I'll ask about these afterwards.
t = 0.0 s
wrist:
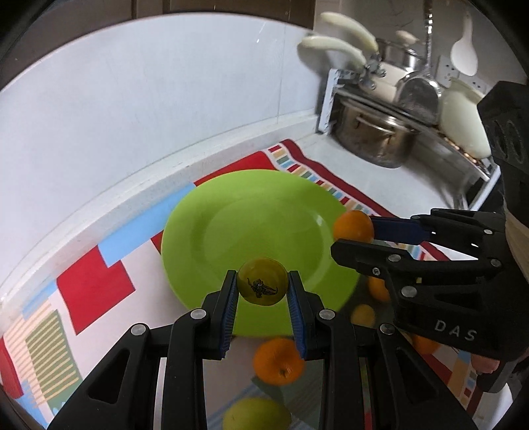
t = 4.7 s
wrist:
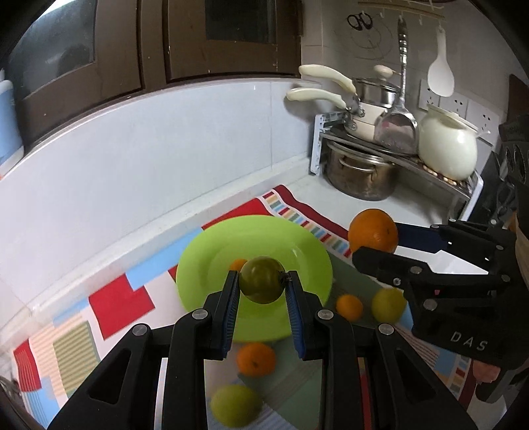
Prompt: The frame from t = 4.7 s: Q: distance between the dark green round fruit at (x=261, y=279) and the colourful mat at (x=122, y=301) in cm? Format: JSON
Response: {"estimate_cm": 26.6}

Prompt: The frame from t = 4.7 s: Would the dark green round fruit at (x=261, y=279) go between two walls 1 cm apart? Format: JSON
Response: {"estimate": false}

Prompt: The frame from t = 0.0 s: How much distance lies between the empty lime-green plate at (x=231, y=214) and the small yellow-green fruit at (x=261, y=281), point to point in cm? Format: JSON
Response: {"estimate_cm": 15.7}

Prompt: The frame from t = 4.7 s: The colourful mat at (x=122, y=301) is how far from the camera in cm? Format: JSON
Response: {"estimate_cm": 23.9}

